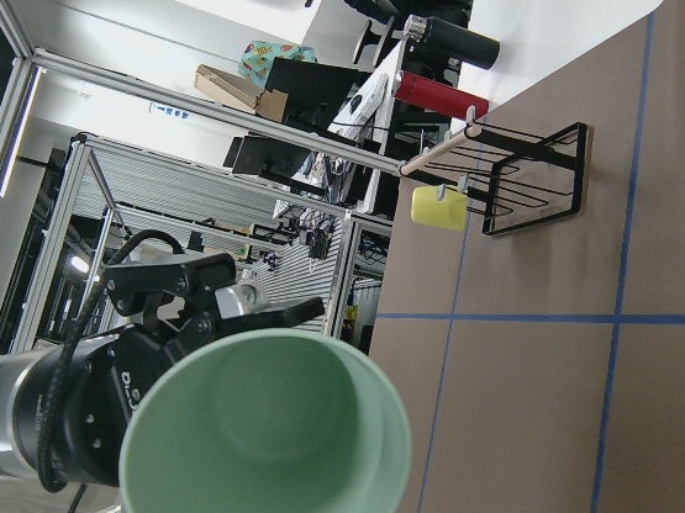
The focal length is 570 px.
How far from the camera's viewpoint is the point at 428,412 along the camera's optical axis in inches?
41.16

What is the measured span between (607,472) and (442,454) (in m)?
0.374

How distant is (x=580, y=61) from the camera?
0.845 meters

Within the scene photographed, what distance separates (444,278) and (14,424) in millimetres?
892

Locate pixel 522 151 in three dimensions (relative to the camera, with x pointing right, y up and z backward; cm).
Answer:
(24.0, 14.1, -75.9)

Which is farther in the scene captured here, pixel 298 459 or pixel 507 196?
pixel 507 196

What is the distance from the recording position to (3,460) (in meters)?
0.320

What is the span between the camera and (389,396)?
0.689 feet

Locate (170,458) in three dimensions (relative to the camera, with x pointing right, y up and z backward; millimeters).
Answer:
(-68, -80, -226)

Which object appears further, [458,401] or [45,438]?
[458,401]

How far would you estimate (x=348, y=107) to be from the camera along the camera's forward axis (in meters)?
2.629

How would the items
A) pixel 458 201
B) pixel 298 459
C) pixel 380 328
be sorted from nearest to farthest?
pixel 298 459, pixel 458 201, pixel 380 328

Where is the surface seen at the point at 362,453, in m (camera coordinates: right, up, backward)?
(0.008, -0.085, -0.247)

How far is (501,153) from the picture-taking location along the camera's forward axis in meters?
1.015

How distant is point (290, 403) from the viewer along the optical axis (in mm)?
264

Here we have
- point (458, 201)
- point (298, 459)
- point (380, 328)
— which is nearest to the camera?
point (298, 459)

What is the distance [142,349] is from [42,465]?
0.269 ft

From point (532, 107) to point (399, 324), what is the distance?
0.549 m

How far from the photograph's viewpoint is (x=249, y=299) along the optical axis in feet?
0.782

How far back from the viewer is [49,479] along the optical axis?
0.283 metres

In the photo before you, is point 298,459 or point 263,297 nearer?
point 263,297

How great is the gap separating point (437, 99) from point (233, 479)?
118.5 centimetres

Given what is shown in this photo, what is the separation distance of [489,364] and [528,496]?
20.9 cm
